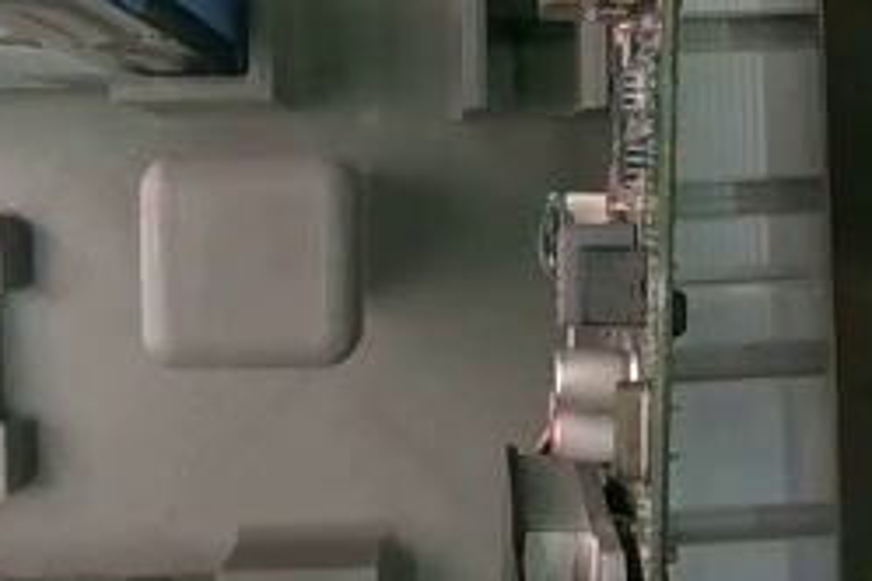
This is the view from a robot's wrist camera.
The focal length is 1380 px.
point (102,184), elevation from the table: 0.0 cm
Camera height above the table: 32.4 cm
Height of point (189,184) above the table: 13.9 cm
